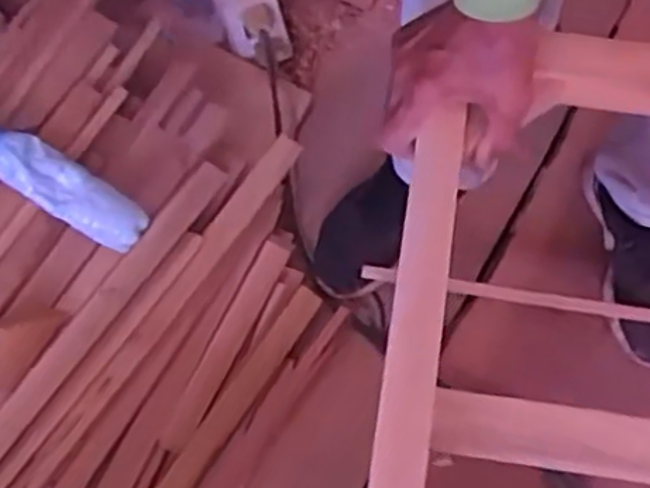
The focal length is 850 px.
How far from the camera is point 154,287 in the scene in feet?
2.940

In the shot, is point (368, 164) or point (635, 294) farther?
point (368, 164)

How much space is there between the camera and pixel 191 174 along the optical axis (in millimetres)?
957

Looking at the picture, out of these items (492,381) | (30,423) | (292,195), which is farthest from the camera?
(292,195)

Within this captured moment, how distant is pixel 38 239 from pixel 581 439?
0.582 meters

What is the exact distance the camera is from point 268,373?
3.085ft

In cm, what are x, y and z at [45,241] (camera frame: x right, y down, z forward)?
(-28.8, -0.2, 88.8)

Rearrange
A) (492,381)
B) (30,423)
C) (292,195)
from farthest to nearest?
(292,195), (492,381), (30,423)

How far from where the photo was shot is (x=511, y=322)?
960 millimetres

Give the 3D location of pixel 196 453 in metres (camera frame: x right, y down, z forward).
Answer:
(-0.135, 0.221, 0.901)

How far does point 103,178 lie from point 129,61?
17.6 cm

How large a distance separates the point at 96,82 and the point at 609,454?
66.6cm

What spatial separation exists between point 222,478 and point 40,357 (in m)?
0.227

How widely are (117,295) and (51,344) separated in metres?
0.080

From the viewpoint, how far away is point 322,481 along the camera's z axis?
3.178 ft

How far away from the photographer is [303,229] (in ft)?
3.411

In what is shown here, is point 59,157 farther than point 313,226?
No

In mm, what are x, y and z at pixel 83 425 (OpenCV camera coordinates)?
(-243, 183, 864)

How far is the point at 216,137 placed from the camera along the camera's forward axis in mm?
1005

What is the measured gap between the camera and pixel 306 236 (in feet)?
3.431

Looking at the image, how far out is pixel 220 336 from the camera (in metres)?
0.945

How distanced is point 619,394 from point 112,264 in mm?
584
